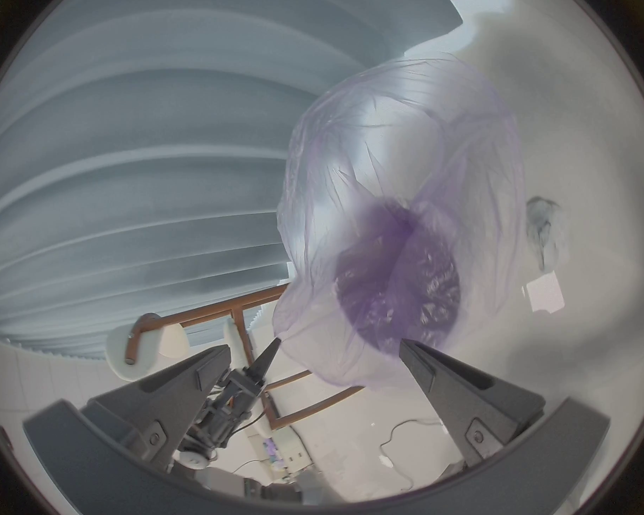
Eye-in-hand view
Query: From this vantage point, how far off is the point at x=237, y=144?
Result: 27.7 cm
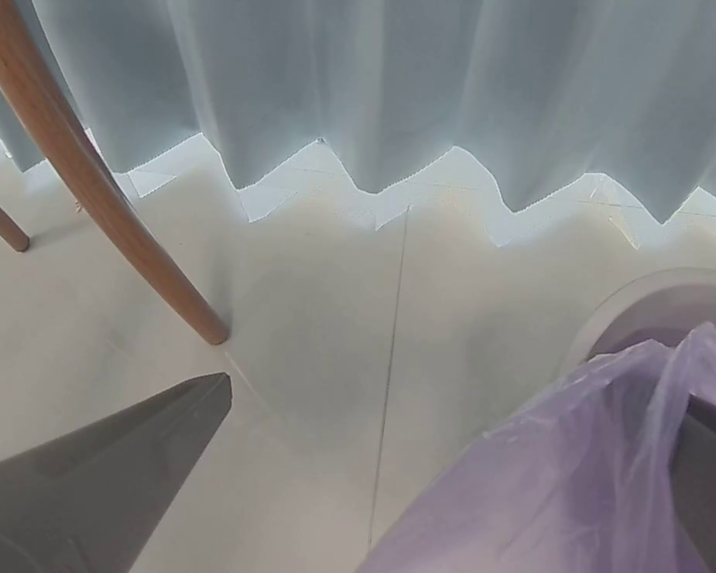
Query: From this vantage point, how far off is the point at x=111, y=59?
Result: 38.3 cm
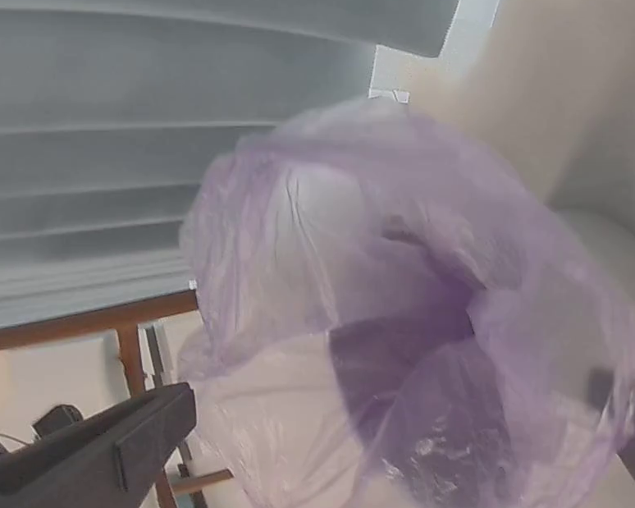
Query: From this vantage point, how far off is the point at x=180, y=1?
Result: 28.7 cm
